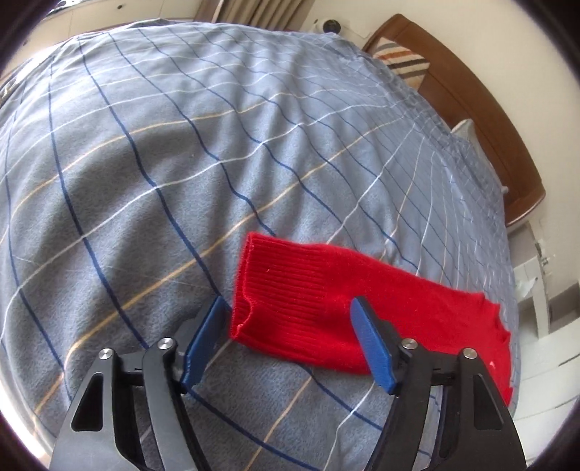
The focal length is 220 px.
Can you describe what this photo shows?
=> A piece of red fabric that looks like part of a garment lies on a grey-blue cloth with crossing dark and tan lines. Dark gripper fingers reach in from the bottom of the view. A brown, wood-like panel is visible at the upper right.
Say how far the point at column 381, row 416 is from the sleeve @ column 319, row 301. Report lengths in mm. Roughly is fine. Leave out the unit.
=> 106
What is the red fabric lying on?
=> A grey-blue plaid cloth
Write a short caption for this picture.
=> Gripper reaching toward red fabric on plaid cloth
